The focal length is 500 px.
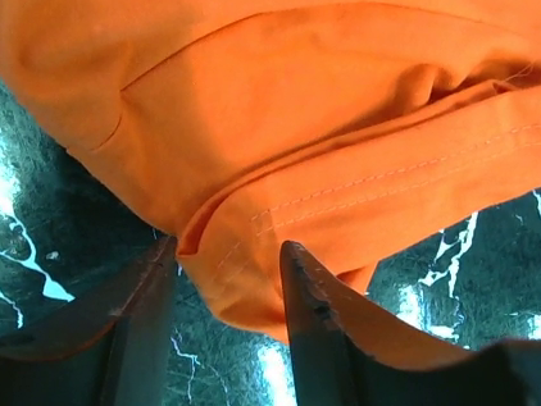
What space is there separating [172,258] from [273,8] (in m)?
0.071

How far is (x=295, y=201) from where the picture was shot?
0.496ft

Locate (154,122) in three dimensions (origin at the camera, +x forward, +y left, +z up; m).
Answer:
(0.133, 0.032, 0.022)

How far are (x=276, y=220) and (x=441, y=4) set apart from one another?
8.0cm

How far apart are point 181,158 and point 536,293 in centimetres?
16.8

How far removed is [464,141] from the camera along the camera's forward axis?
15.9cm

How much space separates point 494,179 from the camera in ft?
0.562

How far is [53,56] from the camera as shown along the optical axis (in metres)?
0.107

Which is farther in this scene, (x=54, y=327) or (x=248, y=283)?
(x=248, y=283)

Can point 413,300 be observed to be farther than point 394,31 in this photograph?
Yes

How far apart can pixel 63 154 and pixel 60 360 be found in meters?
0.095

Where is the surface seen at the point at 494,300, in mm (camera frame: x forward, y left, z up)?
(214, -92, -40)

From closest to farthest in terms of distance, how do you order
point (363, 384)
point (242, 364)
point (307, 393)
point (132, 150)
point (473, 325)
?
point (363, 384) → point (307, 393) → point (132, 150) → point (242, 364) → point (473, 325)

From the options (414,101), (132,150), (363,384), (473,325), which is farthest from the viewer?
(473,325)

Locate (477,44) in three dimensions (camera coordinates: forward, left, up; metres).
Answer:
(0.154, -0.062, 0.048)

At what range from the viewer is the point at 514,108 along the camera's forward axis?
0.159 metres

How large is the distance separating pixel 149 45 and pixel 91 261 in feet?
0.227

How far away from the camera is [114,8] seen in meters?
0.111

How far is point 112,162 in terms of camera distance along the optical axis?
0.129 meters

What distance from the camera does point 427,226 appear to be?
0.171 meters

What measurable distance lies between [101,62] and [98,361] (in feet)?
0.242

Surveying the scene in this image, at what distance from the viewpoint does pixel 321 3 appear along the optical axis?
0.132m

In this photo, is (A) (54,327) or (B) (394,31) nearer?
(A) (54,327)
